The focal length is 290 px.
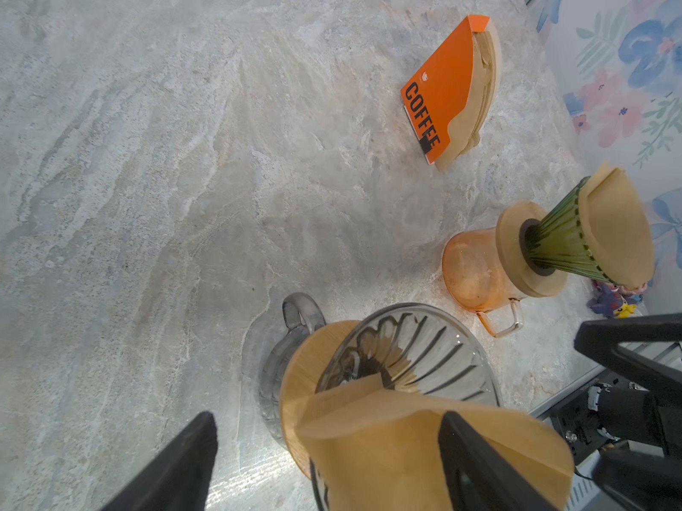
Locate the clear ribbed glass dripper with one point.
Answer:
[429,349]

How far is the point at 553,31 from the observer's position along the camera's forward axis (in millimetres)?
685

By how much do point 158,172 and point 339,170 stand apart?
0.649 ft

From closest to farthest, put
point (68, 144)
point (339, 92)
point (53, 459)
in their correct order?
point (53, 459) → point (68, 144) → point (339, 92)

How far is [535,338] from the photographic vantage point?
0.429 meters

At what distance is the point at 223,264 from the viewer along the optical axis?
28.0 cm

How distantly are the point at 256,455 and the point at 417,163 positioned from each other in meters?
0.384

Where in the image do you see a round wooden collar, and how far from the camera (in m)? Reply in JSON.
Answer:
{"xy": [296, 384], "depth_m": 0.177}

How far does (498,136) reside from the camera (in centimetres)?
51.1

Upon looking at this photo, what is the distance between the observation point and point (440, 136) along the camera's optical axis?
0.400 meters

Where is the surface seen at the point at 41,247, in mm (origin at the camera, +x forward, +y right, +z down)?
(227, -246, -6)

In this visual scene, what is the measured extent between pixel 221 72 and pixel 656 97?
765 mm

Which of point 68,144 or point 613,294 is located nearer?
point 68,144

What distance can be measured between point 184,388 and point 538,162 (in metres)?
0.638

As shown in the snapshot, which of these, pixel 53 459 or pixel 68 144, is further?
pixel 68 144

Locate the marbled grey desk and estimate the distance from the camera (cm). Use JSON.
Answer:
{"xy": [128, 199], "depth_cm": 26.1}

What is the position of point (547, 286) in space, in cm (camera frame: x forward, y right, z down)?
(30.7, 21.7, 3.1)

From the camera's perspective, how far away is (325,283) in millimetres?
318

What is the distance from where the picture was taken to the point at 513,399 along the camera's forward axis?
385mm

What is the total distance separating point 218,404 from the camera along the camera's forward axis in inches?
9.83
